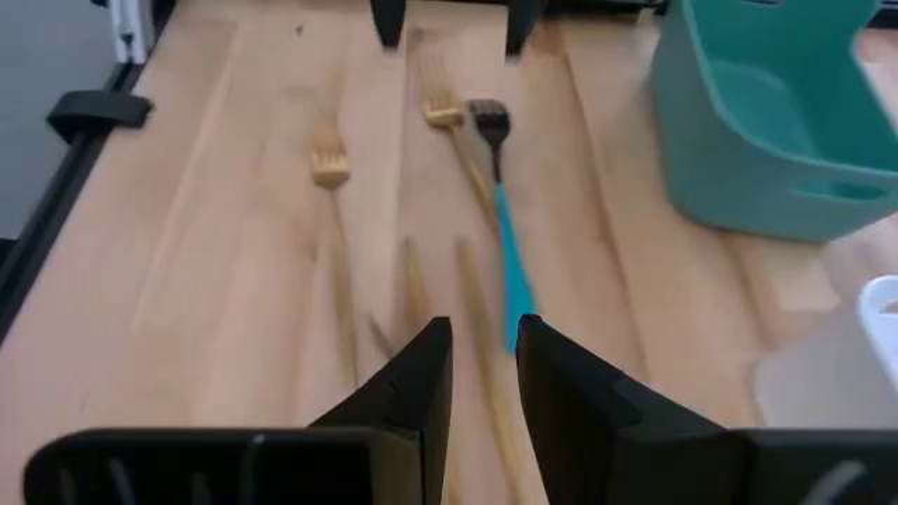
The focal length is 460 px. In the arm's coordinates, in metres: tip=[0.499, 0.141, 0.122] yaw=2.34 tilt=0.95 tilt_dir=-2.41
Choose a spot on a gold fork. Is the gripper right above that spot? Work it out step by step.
Gold fork: pixel (444, 112)
Where the gripper would land: (452, 444)
Offset right in the picture ~ -0.007 m
Offset up in the picture ~ 0.224 m
Picture right, in the arm's axes = (cos(yaw), sin(yaw)) = (cos(2.34), sin(2.34)) = (-0.696, 0.718)
Picture up, in the arm's axes = (-sin(yaw), cos(yaw)) = (-0.718, -0.696)
Move = offset right * picture right + offset up * picture up = -0.007 * (-0.696, 0.718) + 0.224 * (-0.718, -0.696) = (-0.156, -0.161) m
Target = tip + move = (0.499, 0.141) + (-0.156, -0.161) = (0.343, -0.020) m
Length of the move = sqrt((-0.156)**2 + (-0.161)**2) = 0.224 m
Lined up (within 0.02 m)? 0.224 >= 0.02, so no
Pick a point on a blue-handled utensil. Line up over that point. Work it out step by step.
Blue-handled utensil: pixel (491, 114)
Where the gripper would land: (452, 444)
Offset right in the picture ~ 0.026 m
Offset up in the picture ~ 0.212 m
Picture right, in the arm's axes = (cos(yaw), sin(yaw)) = (cos(2.34), sin(2.34)) = (-0.696, 0.718)
Picture up, in the arm's axes = (-sin(yaw), cos(yaw)) = (-0.718, -0.696)
Move = offset right * picture right + offset up * picture up = 0.026 * (-0.696, 0.718) + 0.212 * (-0.718, -0.696) = (-0.170, -0.129) m
Target = tip + move = (0.499, 0.141) + (-0.170, -0.129) = (0.329, 0.012) m
Length of the move = sqrt((-0.170)**2 + (-0.129)**2) = 0.213 m
Lined up to begin with (within 0.02 m)? 0.213 >= 0.02, so no
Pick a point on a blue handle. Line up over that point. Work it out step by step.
Blue handle: pixel (519, 296)
Where the gripper would land: (452, 444)
Offset right in the picture ~ 0.038 m
Offset up in the picture ~ 0.079 m
Picture right, in the arm's axes = (cos(yaw), sin(yaw)) = (cos(2.34), sin(2.34)) = (-0.696, 0.718)
Picture up, in the arm's axes = (-sin(yaw), cos(yaw)) = (-0.718, -0.696)
Move = offset right * picture right + offset up * picture up = 0.038 * (-0.696, 0.718) + 0.079 * (-0.718, -0.696) = (-0.083, -0.028) m
Target = tip + move = (0.499, 0.141) + (-0.083, -0.028) = (0.416, 0.113) m
Length of the move = sqrt((-0.083)**2 + (-0.028)**2) = 0.088 m
Lined up to begin with (within 0.02 m)? 0.088 >= 0.02, so no
